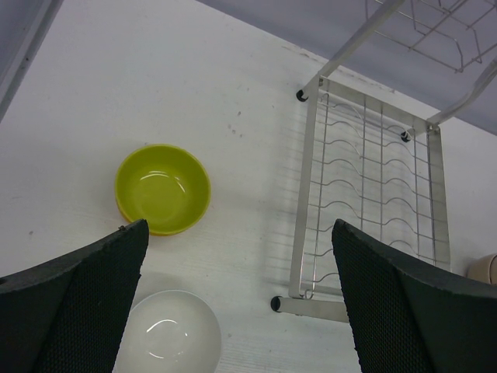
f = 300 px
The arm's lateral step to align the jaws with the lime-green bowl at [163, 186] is 0.111 meters left.
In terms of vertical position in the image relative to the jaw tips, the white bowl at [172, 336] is further down.
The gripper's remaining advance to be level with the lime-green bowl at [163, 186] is 0.194 meters.
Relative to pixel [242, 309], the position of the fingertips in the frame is higher.
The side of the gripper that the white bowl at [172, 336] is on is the left.
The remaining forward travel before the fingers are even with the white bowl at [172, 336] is 0.037 meters.
